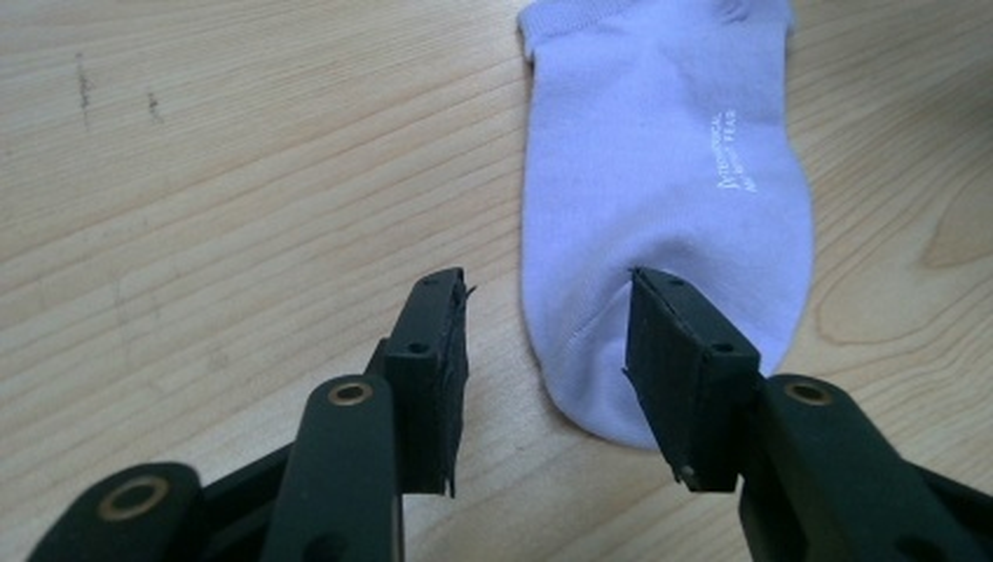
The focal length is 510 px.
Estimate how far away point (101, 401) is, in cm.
12.8
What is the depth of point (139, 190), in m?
0.157
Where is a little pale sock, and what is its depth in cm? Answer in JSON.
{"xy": [666, 183], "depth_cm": 14.7}
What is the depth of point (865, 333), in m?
0.137
